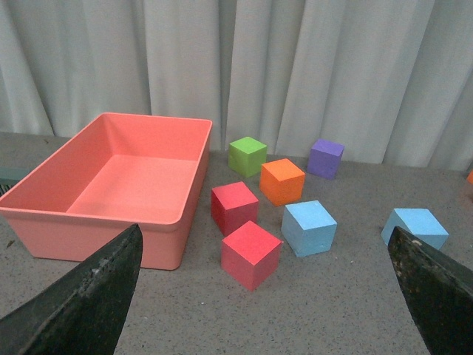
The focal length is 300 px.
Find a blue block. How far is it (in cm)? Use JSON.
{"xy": [307, 228], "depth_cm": 42.8}
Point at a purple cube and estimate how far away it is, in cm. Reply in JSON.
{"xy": [326, 151], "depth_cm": 62.8}
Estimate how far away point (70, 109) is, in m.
0.741
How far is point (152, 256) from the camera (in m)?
0.404
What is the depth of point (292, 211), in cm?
46.1
